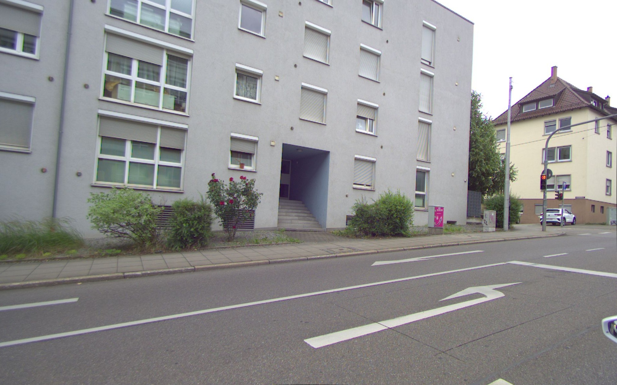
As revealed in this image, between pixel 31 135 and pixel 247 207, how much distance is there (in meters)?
6.74

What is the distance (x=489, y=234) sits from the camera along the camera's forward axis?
14374mm

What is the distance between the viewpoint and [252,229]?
12.8 meters

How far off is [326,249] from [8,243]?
27.1 ft

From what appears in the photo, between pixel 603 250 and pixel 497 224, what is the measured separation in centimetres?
885

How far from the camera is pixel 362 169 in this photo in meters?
16.2

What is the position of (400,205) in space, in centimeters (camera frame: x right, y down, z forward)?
(377, 43, 1332)

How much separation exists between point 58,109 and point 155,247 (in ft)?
17.3

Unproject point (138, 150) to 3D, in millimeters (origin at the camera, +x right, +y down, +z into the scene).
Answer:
(-6107, -1512, 11192)

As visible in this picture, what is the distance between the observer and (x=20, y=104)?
9.47m

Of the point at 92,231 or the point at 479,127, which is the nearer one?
the point at 92,231

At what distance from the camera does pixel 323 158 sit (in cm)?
1527

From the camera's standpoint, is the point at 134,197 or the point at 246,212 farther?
the point at 246,212

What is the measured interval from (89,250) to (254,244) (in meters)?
4.38

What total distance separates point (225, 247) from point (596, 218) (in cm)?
3982

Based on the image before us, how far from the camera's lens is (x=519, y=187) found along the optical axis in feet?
117

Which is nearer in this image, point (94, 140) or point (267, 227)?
point (94, 140)

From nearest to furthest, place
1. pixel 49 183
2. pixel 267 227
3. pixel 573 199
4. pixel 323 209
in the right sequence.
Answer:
pixel 49 183
pixel 267 227
pixel 323 209
pixel 573 199

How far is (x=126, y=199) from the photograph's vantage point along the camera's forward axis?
28.8 ft

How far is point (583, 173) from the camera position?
31.1 metres

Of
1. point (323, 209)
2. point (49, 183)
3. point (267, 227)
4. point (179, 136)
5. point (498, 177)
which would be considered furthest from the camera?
point (498, 177)

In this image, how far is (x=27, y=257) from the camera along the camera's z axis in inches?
293

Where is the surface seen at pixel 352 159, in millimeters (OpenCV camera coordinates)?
(2067, -1718, 15831)
